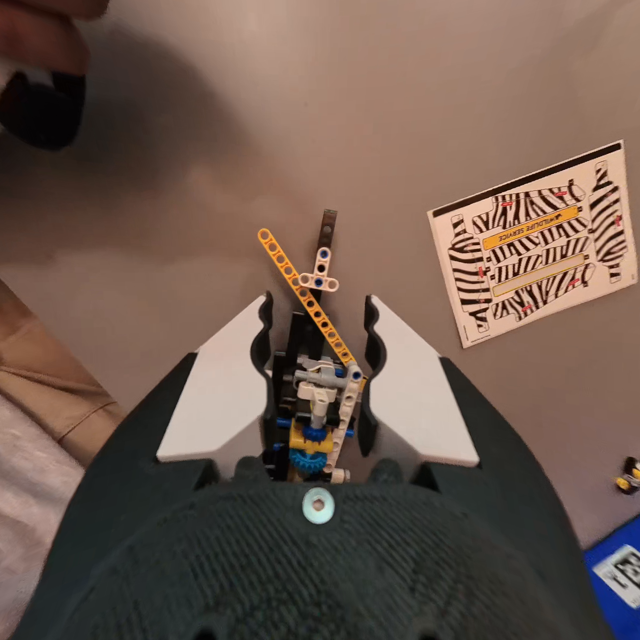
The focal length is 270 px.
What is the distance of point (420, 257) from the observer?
0.19m

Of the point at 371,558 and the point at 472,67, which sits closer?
the point at 371,558

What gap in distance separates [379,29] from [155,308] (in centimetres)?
22.4

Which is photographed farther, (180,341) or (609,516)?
(609,516)

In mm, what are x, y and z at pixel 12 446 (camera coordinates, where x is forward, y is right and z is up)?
(178, -204, -84)

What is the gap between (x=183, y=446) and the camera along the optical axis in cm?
6.4

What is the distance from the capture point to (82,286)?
17.4 centimetres

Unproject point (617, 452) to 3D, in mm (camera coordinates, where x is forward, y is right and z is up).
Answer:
(241, 268, -119)

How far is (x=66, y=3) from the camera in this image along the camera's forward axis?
95 millimetres

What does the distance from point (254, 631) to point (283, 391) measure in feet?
0.46

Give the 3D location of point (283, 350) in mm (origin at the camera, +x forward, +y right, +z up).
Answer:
(194, -27, -22)

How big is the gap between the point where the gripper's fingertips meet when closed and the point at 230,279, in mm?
69

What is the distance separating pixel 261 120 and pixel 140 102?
2.74 inches

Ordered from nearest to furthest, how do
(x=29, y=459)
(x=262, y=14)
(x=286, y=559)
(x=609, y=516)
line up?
(x=286, y=559), (x=262, y=14), (x=29, y=459), (x=609, y=516)

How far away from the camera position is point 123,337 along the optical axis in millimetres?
182

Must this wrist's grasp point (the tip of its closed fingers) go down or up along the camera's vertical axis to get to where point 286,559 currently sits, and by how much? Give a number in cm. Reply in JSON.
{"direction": "down", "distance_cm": 5.3}

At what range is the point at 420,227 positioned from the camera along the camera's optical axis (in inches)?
7.39

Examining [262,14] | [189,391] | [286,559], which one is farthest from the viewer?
[262,14]

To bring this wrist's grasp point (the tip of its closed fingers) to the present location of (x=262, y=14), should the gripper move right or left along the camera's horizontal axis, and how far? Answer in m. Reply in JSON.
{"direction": "left", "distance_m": 0.034}

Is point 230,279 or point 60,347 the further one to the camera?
point 60,347

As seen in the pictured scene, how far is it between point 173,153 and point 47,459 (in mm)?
220

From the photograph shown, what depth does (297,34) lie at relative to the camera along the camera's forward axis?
6.26 inches

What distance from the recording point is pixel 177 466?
6.0 centimetres

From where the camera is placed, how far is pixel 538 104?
0.587 ft

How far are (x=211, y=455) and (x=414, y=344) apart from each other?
0.237 feet

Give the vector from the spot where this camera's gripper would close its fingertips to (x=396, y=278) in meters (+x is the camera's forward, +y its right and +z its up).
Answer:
(0.040, 0.055, 0.015)

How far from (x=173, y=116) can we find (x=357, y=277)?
0.15 metres
